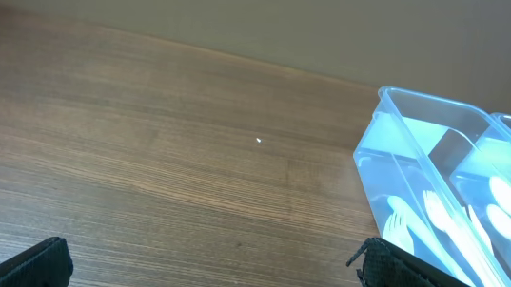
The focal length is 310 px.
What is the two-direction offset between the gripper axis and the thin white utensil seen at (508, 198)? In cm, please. 31 centimeters to the right / 12 centimeters down
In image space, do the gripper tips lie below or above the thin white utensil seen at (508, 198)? below
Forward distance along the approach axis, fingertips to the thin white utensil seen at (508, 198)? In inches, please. 8 inches
